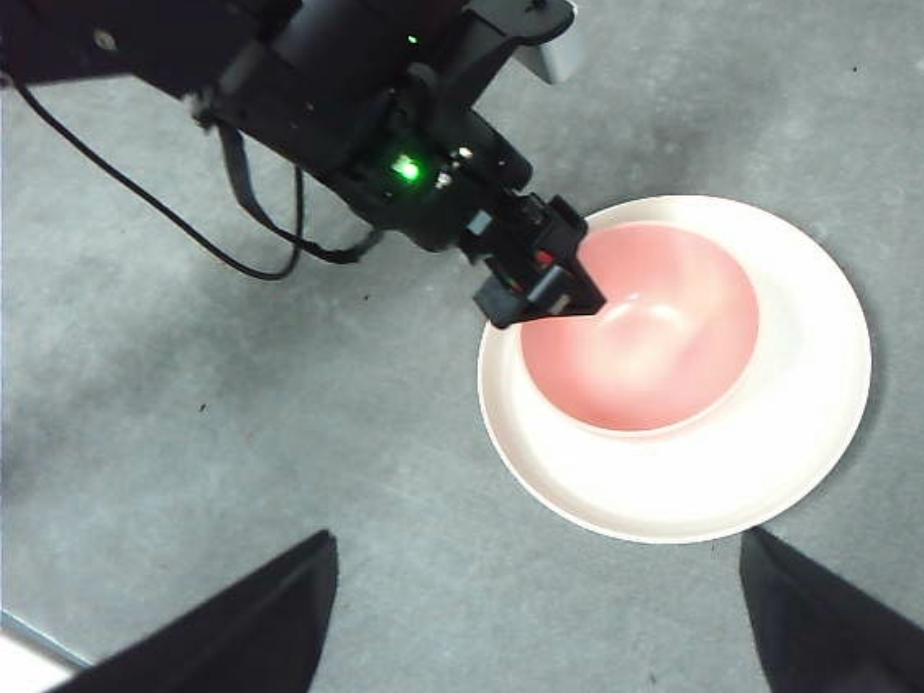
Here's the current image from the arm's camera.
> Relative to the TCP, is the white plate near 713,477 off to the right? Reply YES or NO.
YES
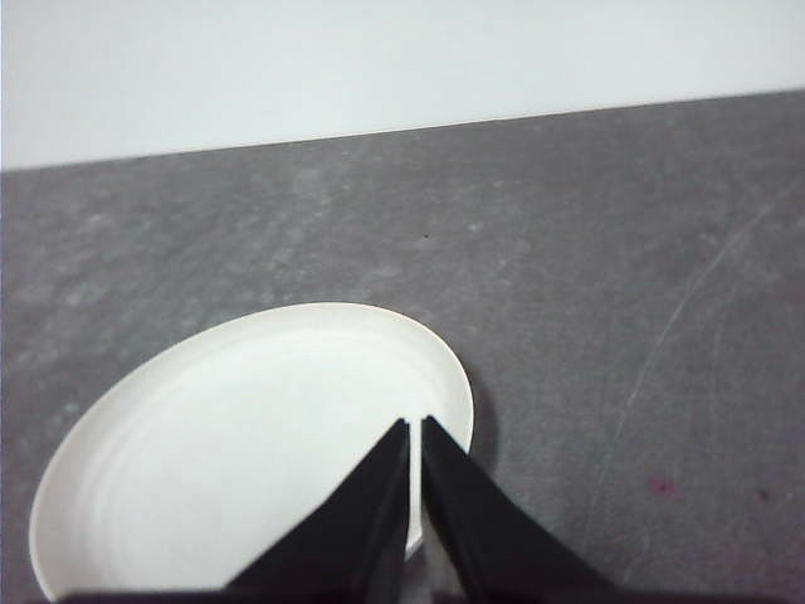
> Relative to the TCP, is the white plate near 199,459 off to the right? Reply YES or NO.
NO
